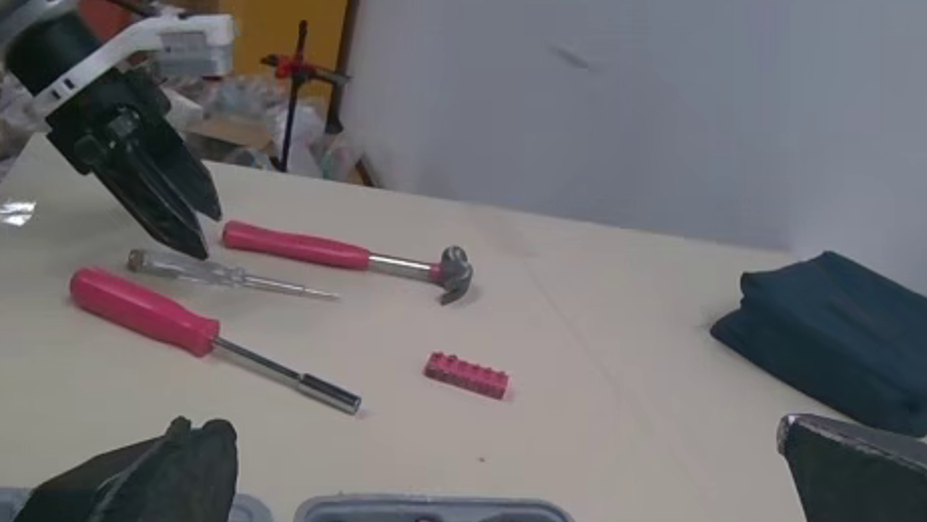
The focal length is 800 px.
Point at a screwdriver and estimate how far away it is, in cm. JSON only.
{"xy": [101, 292], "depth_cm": 41.5}
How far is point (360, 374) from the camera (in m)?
0.44
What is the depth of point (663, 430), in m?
0.47
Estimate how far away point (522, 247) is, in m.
0.69
